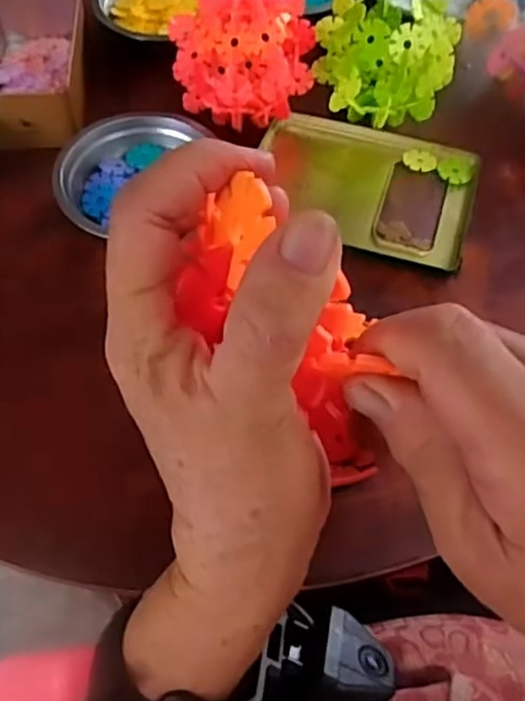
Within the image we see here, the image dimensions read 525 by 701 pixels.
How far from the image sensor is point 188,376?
0.173 metres

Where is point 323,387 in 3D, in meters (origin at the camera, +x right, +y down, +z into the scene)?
(0.017, 0.010, 0.181)

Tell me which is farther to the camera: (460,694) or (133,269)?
(460,694)

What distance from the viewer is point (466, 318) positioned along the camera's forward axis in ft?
0.517

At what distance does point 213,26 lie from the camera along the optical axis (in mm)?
536

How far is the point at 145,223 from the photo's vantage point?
0.176m

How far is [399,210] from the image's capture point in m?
0.576

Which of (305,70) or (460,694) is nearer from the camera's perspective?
(460,694)

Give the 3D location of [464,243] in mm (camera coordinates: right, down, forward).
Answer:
(174, -92, 575)

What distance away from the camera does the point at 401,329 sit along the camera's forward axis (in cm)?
16.3

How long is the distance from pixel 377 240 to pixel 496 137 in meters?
0.178

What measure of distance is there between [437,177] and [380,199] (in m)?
0.060

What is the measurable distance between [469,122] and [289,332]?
1.866ft

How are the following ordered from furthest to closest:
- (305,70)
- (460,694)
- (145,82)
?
(145,82) → (305,70) → (460,694)

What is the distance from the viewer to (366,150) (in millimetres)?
609

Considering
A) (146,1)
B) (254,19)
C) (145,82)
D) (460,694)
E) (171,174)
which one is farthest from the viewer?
(145,82)

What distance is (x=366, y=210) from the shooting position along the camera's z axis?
576mm

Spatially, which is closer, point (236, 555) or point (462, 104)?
point (236, 555)

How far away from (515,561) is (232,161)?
0.408 ft

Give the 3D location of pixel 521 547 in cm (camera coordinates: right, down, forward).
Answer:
(6.2, 4.7, 15.9)

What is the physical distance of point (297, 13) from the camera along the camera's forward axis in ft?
1.872

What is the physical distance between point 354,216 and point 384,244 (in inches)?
1.45
